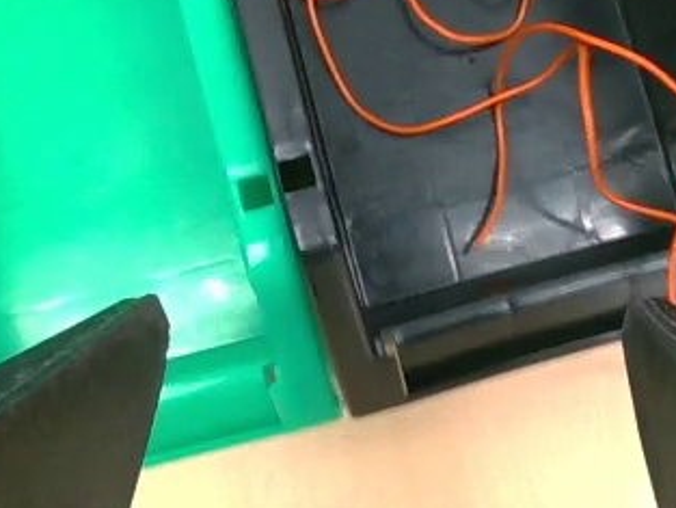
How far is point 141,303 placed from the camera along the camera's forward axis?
150 mm

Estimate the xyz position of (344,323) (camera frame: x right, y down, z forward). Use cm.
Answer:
(0.2, 1.5, 18.6)

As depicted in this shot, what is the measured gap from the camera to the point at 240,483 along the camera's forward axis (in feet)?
0.83

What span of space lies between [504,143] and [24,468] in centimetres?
17.3

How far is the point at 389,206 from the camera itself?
0.813ft

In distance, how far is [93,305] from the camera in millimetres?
257

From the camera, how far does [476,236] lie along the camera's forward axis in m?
0.24

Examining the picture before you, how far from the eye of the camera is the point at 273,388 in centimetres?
20.9

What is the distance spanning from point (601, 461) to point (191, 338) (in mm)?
126

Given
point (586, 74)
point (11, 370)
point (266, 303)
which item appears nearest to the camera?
point (11, 370)

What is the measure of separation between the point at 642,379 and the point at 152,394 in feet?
0.28

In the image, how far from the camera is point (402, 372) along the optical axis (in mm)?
207

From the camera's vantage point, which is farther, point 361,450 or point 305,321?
point 361,450

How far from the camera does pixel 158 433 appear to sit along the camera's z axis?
8.55 inches

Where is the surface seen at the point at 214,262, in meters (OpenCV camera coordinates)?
(-0.036, 0.002, 0.254)

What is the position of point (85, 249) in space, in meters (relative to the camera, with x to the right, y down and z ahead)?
(-0.074, -0.001, 0.257)

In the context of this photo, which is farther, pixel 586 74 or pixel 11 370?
pixel 586 74

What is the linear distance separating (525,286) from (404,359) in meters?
0.04

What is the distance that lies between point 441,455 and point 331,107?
0.351 feet

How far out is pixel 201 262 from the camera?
0.25m

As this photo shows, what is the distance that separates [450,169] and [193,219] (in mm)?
77

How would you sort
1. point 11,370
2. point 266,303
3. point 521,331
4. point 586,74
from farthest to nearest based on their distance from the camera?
1. point 586,74
2. point 521,331
3. point 266,303
4. point 11,370

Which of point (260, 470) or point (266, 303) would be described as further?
point (260, 470)
